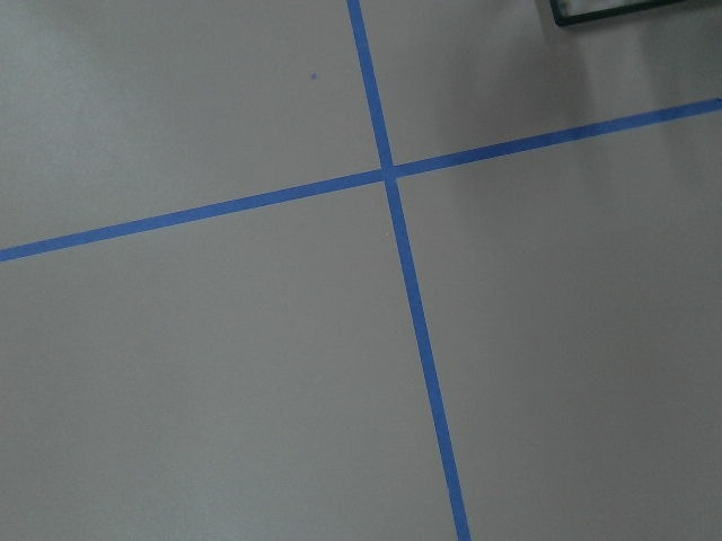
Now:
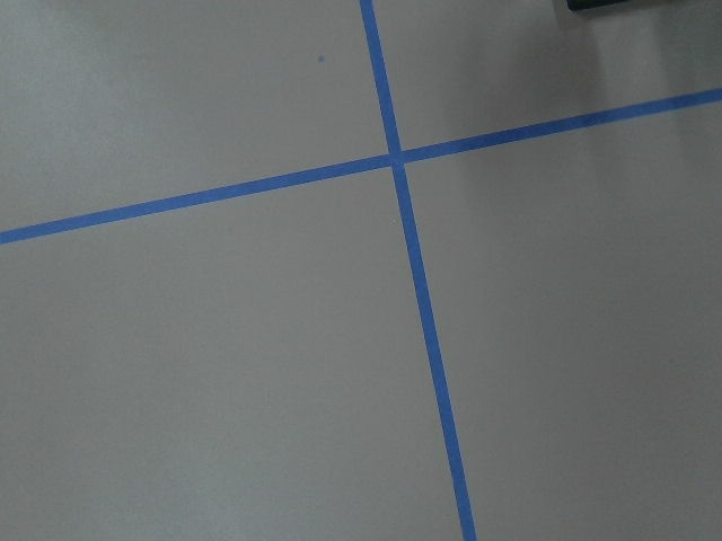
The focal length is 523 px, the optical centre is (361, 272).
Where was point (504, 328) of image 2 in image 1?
[497, 339]
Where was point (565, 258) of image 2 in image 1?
[556, 269]
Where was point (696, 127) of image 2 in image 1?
[683, 139]
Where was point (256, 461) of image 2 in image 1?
[254, 472]
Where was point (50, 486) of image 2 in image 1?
[52, 499]
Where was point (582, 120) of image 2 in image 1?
[570, 133]
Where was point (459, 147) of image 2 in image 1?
[450, 161]
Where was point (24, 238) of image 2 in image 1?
[24, 255]
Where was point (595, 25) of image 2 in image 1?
[581, 40]
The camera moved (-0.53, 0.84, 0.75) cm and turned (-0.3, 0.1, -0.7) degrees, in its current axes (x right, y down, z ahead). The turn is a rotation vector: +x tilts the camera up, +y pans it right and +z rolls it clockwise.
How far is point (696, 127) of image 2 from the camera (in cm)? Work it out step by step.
Match in image 1: (683, 139)
Lens distortion: small
With the camera's turn undone = (683, 139) rotated by (0.3, -0.1, 0.7) degrees = (684, 140)
Parallax in y = 140 - 127 = 13 px
Pixels from centre = 140 - 272 = -132 px
Depth = (focal length * move down - pixels from centre * move ahead) / parallax = (523 * 0.84 - (-132) * 0.75) / 13 = (439.32 - (-99)) / 13 = 538.32 / 13 = 41.4 cm
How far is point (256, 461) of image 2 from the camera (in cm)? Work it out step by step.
Match in image 1: (254, 472)
Lens distortion: small
With the camera's turn undone = (254, 472) rotated by (0.3, -0.1, 0.7) degrees = (251, 468)
Parallax in y = 468 - 461 = 7 px, too small to triangulate
Estimated depth ~ 42.4 cm
